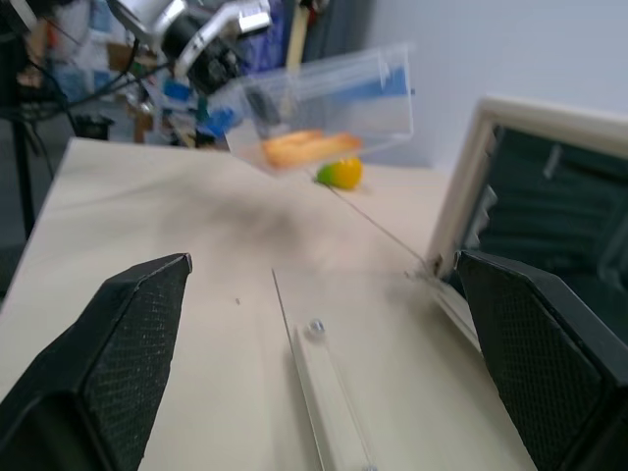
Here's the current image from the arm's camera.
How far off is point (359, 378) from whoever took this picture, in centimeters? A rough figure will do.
25
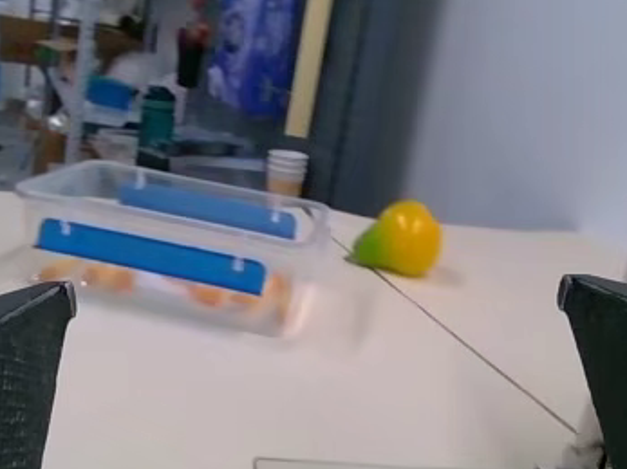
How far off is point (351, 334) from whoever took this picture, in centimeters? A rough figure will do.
49
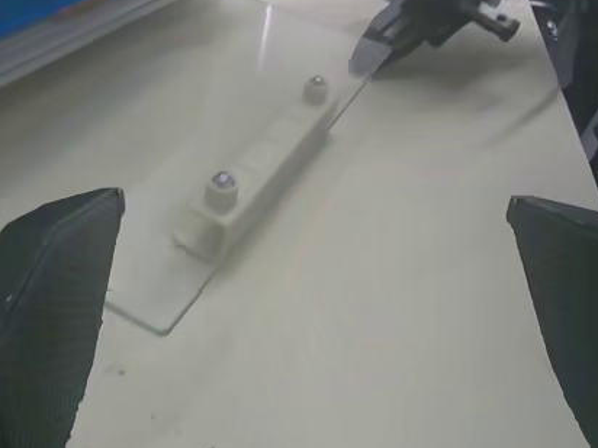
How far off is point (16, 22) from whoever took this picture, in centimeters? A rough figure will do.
24
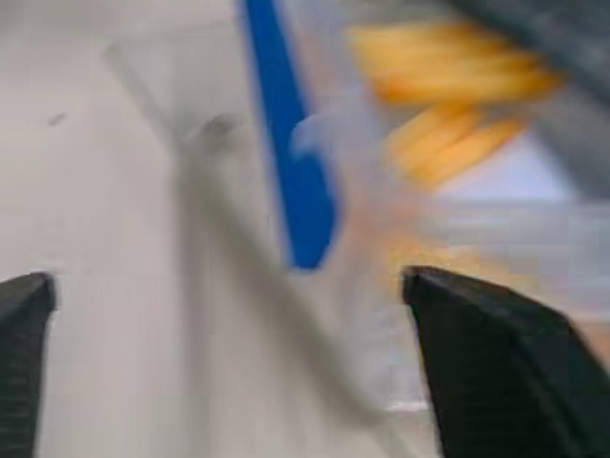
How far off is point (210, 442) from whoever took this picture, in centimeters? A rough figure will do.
20
